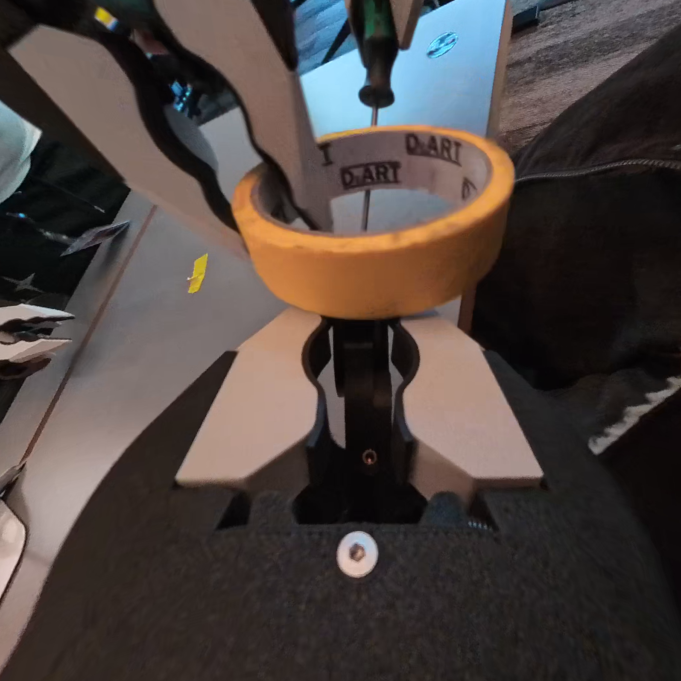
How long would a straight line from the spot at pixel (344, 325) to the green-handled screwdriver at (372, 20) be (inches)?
5.5 inches.
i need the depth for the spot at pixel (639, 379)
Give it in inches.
7.4 inches.
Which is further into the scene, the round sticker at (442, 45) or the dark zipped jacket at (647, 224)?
The round sticker.
